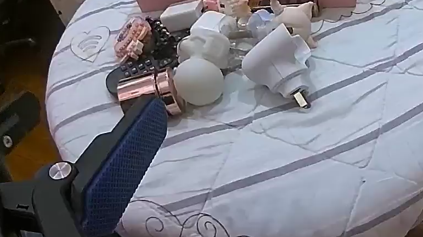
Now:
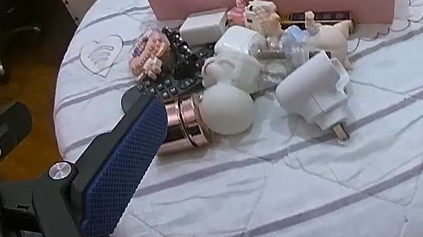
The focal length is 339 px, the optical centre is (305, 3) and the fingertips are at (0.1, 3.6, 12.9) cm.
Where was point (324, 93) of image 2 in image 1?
[284, 62]
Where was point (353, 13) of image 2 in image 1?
out of view
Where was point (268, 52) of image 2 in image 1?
[238, 32]
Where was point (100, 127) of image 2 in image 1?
[87, 106]
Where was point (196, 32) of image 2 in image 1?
[175, 18]
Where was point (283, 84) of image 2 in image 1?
[247, 56]
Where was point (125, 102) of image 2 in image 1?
[110, 82]
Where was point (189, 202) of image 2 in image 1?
[161, 165]
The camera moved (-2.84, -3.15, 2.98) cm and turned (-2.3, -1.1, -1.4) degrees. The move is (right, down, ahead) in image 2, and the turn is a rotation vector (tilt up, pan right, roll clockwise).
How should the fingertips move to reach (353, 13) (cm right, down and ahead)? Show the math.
Same point in image 1: out of view, so can't triangulate
Depth ≈ 35.1 cm
Right of the camera = (x − centre x) × depth ÷ focal length = (353 − 305) × 35.1 ÷ 339 = 5.0 cm
Down from the camera = (y − centre y) × depth ÷ focal length = (13 − 3) × 35.1 ÷ 339 = 1.0 cm
From the fingertips = (right, down, depth) − fingertips = (5.0, 1.0, 35.1) − (0.1, 3.6, 12.9) = (4.9, -2.6, 22.2) cm
Would closing now pinch that exact spot? no
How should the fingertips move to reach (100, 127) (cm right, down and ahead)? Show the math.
Same point in image 1: (87, 106)
Lens distortion: too large to triangulate
Depth ≈ 27.0 cm
Right of the camera ≈ -20.0 cm
Down from the camera ≈ 12.1 cm
From the fingertips = (right, down, depth) − fingertips = (-20.0, 12.1, 27.0) − (0.1, 3.6, 12.9) = (-20.1, 8.5, 14.1) cm
Would closing now pinch that exact spot? no
